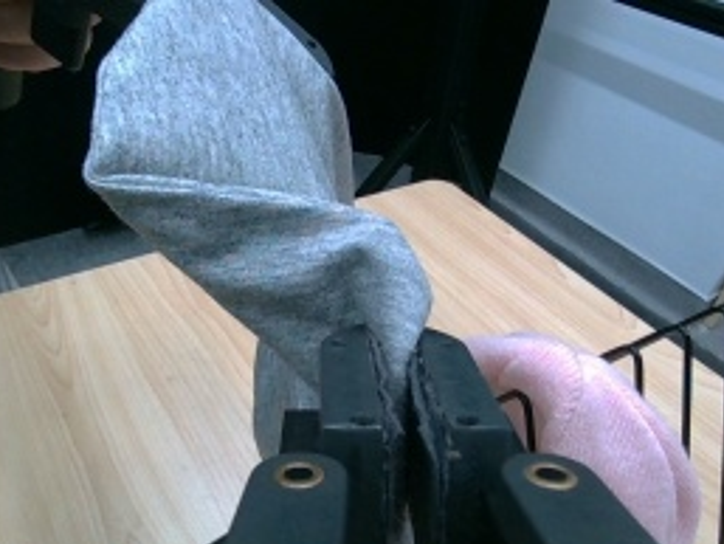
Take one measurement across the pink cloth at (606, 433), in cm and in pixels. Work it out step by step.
Physical size: about 10.8 cm
Edges: (487, 335), (701, 510)
Apparent size = sqrt((701 - 487)^2 + (510 - 335)^2) = 276 px
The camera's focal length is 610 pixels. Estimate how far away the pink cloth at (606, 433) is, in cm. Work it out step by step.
Depth = focal length * physical size / apparent size = 610 * 10.8 / 276 = 23.9 cm
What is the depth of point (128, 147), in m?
0.099
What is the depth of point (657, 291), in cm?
155.3
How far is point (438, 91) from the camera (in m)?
1.537
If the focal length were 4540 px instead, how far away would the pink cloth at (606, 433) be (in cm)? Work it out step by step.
Depth = focal length * physical size / apparent size = 4540 * 10.8 / 276 = 177.7 cm
